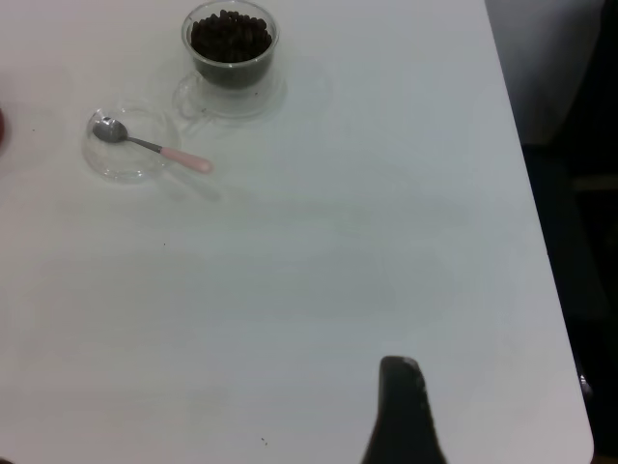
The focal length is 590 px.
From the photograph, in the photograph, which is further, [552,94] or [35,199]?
[552,94]

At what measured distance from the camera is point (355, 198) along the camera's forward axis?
54.9 centimetres

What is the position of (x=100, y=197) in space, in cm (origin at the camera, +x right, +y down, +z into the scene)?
(-18.4, -3.6, 53.7)

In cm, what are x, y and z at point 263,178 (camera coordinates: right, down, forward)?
(-3.9, -5.6, 55.6)

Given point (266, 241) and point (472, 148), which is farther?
point (472, 148)

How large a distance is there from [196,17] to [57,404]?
1.182ft

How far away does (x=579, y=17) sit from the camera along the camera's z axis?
35.74 inches

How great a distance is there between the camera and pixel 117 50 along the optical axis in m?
0.62

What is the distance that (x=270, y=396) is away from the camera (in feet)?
1.50

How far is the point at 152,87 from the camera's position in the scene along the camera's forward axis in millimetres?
603

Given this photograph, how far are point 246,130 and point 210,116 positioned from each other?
1.58 inches

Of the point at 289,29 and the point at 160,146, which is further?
the point at 289,29

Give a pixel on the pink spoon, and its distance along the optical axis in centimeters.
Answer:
(155, 147), 56.1 centimeters

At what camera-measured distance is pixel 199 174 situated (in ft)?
1.82

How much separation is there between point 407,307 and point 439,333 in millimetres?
33

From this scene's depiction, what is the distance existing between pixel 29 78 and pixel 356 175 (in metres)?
0.34

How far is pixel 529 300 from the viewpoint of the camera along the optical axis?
50.7 cm

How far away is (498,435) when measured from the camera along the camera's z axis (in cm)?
45.1
